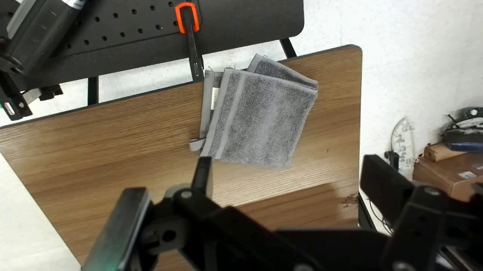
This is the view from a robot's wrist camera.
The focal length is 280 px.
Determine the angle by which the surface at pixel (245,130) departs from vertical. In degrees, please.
83
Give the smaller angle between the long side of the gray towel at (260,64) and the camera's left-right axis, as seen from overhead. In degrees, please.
15
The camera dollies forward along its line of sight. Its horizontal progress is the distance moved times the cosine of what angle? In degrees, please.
61
